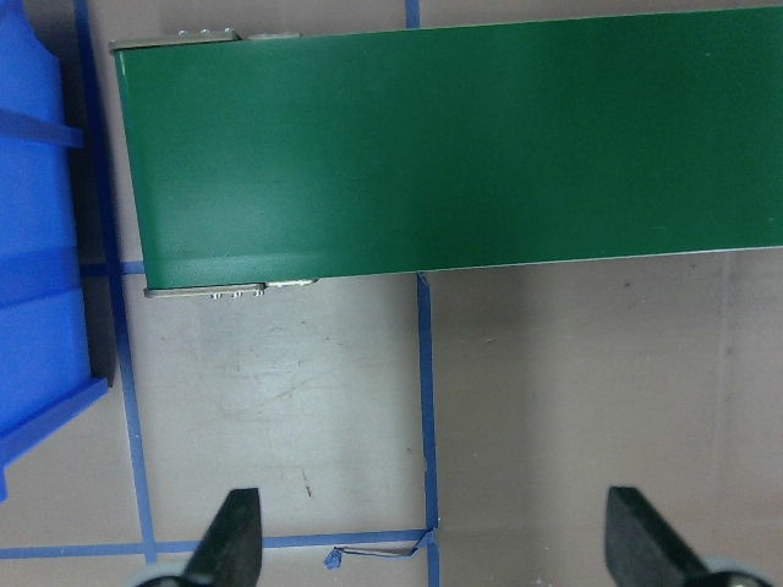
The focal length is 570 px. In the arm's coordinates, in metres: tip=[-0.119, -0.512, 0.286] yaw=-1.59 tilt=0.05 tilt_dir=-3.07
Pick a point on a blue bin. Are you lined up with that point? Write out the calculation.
Blue bin: at (47, 384)
Going straight down, the gripper lands at: (408, 311)
Error right in the image ≈ -0.247 m
Error up in the image ≈ -0.036 m
Image right, in the arm's axes = (cos(yaw), sin(yaw)) = (cos(-1.59), sin(-1.59)) = (-0.019, -1.000)
Image up, in the arm's axes = (-sin(yaw), cos(yaw)) = (1.000, -0.019)
Move = error right × image right + error up × image up = -0.247 × (-0.019, -1.000) + (-0.036) × (1.000, -0.019) = (-0.031, 0.248) m
Target = tip + move = (-0.119, -0.512) + (-0.031, 0.248) = (-0.150, -0.264) m
Distance to move = √((-0.031)² + 0.248²) = 0.250 m
Lined up (within 0.02 m)? 0.250 ≥ 0.02, so no
